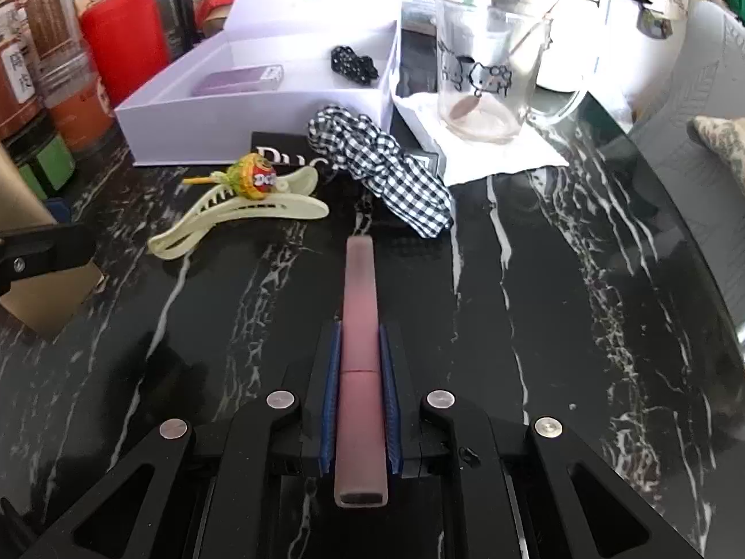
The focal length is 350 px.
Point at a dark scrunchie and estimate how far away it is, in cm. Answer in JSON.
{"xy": [357, 66], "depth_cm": 31.5}
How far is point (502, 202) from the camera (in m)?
0.213
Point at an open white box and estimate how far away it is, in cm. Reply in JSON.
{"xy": [253, 120], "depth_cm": 22.4}
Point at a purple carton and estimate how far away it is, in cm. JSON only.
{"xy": [239, 82], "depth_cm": 32.2}
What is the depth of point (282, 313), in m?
0.167
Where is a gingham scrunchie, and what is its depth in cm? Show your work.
Location: (381, 169)
Edges: (315, 115), (450, 223)
Size in pixels = sqrt((450 - 315)^2 + (223 - 115)^2) = 173 px
Actual size: about 9.4 cm
Depth = focal length * actual size / size in pixels = 350 * 9.4 / 173 = 19.0 cm
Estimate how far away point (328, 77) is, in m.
0.348
